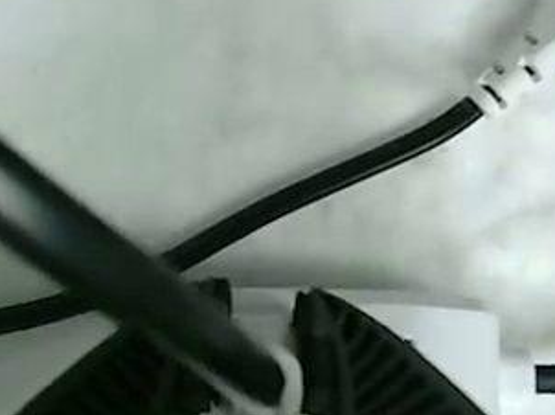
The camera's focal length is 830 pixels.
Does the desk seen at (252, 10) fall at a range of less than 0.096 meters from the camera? no
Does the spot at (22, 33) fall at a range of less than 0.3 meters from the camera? yes
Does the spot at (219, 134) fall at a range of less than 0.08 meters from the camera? no
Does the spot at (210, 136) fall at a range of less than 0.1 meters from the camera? no
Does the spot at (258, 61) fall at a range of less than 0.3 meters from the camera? yes
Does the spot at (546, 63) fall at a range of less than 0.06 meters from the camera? no
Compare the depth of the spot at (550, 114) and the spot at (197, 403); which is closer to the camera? the spot at (197, 403)
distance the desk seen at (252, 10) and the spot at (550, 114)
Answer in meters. about 0.057 meters
